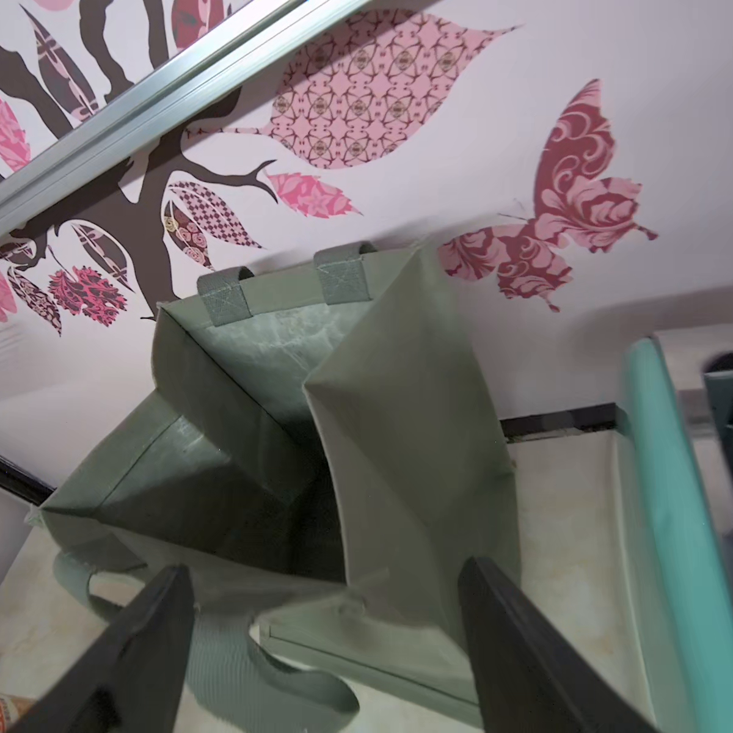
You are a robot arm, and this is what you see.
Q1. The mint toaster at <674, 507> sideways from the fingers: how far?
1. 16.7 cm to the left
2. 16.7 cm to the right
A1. 2

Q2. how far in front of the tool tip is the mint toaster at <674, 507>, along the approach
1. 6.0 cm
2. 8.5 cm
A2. 2

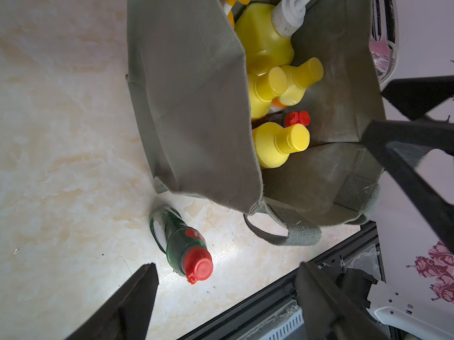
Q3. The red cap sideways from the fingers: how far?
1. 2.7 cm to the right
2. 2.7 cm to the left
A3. 2

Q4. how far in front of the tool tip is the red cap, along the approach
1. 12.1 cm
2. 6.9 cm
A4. 2

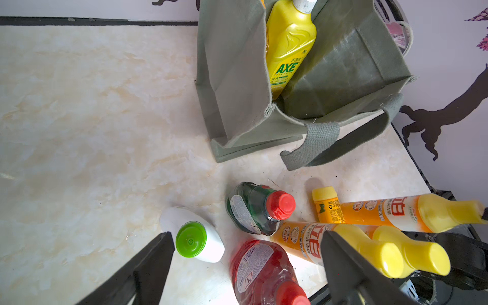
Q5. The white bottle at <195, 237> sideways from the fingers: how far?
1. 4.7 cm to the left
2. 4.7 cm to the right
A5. 1

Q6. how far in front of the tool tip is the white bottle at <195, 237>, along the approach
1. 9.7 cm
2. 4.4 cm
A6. 2

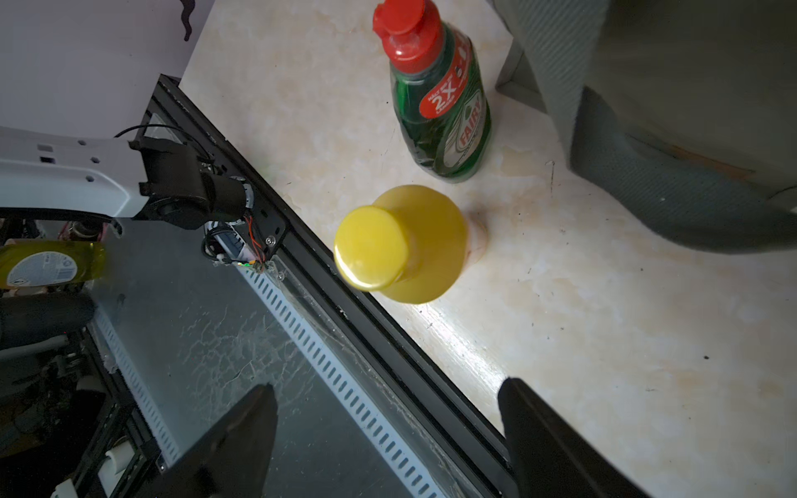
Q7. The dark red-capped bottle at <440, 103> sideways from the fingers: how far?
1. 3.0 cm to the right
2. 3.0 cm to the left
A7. 1

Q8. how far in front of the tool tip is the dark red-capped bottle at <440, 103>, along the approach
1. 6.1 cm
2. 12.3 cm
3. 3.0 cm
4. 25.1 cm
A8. 2

